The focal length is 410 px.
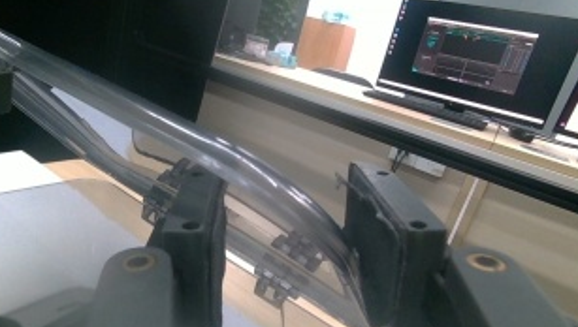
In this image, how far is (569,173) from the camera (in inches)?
46.43

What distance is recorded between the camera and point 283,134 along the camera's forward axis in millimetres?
1554

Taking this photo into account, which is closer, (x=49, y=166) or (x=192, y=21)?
(x=49, y=166)

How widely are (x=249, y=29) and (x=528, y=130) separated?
135.8cm

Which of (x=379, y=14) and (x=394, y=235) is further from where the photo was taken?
(x=379, y=14)

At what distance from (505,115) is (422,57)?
1.195 ft

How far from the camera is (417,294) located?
0.250ft

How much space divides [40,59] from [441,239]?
18.0cm

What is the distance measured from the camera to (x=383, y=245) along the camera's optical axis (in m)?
0.082

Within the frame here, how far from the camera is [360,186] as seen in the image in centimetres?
9.4

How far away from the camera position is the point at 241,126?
64.51 inches

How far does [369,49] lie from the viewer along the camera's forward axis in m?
4.134

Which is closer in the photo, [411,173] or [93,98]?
[93,98]

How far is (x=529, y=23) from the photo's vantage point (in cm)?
144.0

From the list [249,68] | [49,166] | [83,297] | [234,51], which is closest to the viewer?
[83,297]

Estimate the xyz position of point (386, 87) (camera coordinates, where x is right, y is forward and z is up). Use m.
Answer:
(0.395, 1.723, 0.311)

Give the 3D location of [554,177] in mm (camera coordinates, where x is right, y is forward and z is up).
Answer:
(585, 963, -32)

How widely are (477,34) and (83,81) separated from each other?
1.614 metres

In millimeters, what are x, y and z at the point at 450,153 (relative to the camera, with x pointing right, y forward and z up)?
(361, 958, 23)

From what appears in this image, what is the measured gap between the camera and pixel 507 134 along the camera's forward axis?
1.447 meters

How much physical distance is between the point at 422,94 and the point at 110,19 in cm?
118.9

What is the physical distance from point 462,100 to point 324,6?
295.1cm

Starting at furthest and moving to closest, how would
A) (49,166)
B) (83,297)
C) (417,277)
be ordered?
1. (49,166)
2. (83,297)
3. (417,277)
